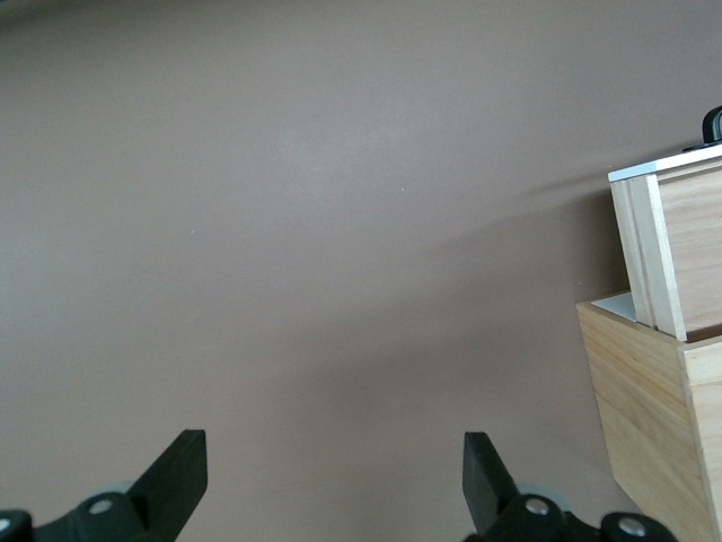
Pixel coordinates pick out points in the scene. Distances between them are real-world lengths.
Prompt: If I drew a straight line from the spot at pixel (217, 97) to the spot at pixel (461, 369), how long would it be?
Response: 18.4 in

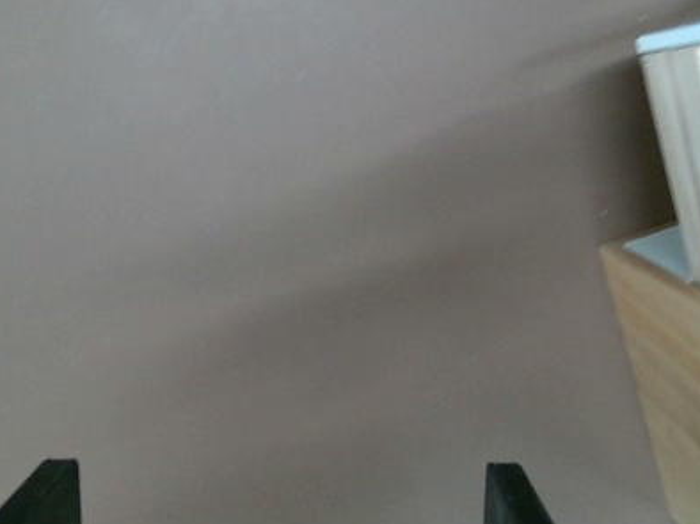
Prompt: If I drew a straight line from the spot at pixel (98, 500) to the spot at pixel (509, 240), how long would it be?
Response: 15.5 in

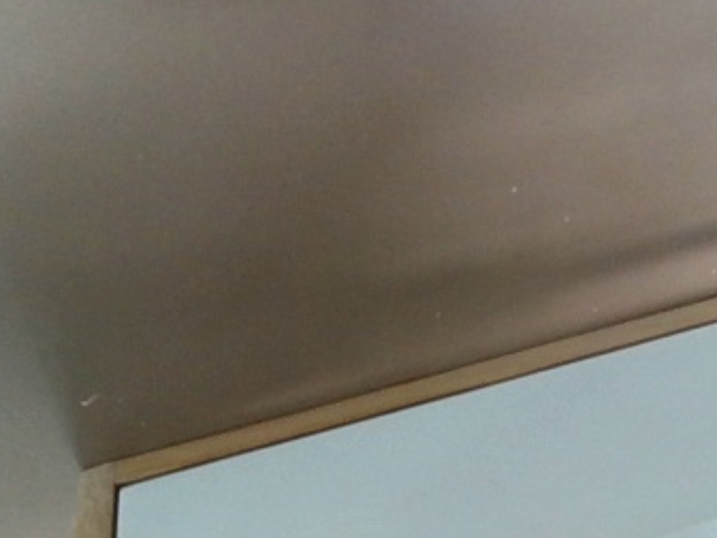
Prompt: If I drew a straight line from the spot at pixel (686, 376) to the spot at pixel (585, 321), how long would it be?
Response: 1.6 in

